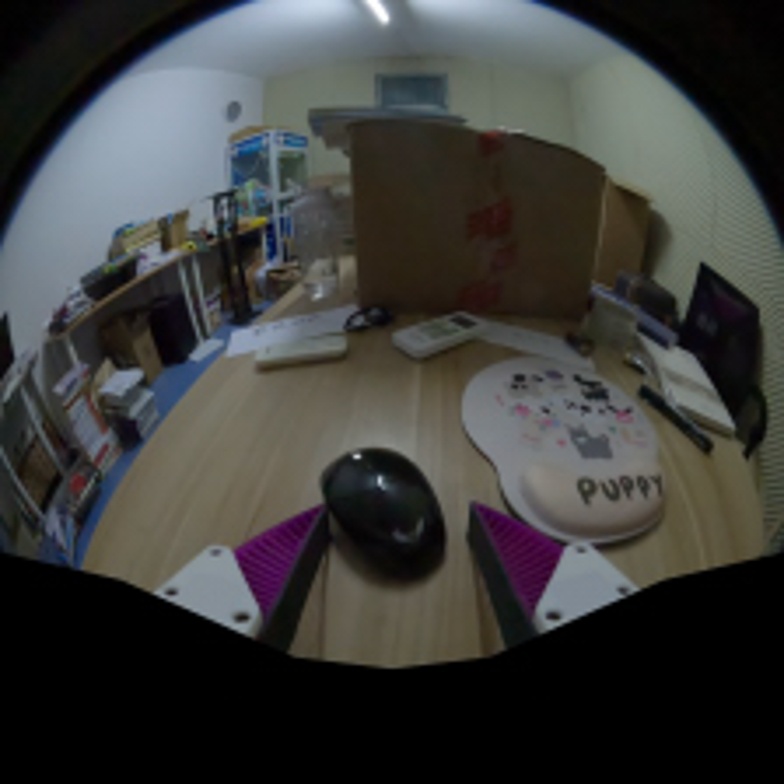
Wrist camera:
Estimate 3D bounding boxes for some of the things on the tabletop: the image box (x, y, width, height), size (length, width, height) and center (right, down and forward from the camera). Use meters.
1. black computer mouse: [322, 448, 122, 130]; [0.076, 0.056, 0.047]; [-0.003, 0.077, 0.177] m

